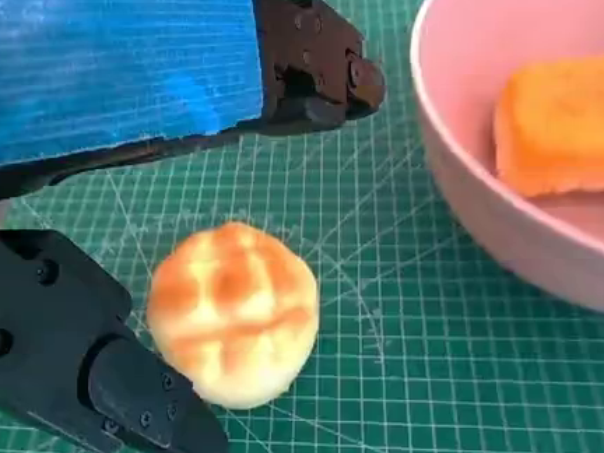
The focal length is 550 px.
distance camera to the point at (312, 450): 0.227 m
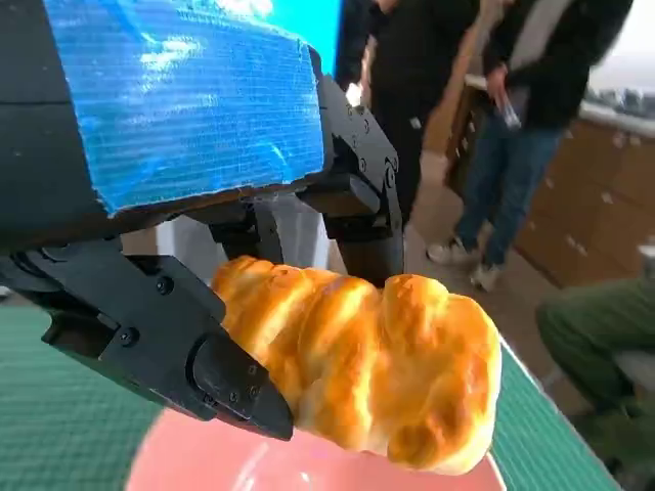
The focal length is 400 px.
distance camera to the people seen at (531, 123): 1.619 m
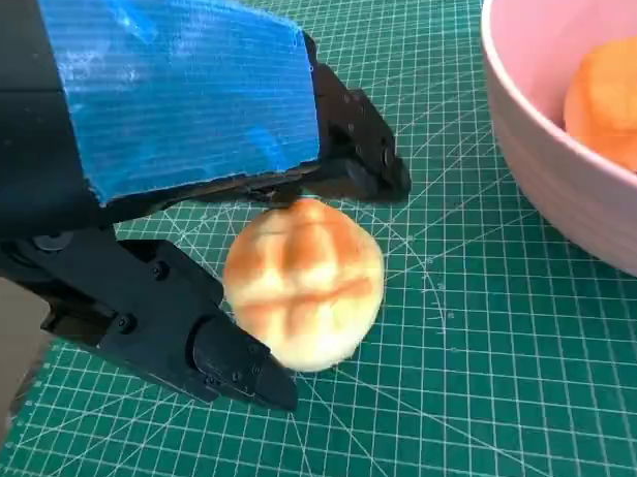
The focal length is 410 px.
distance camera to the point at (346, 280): 0.169 m
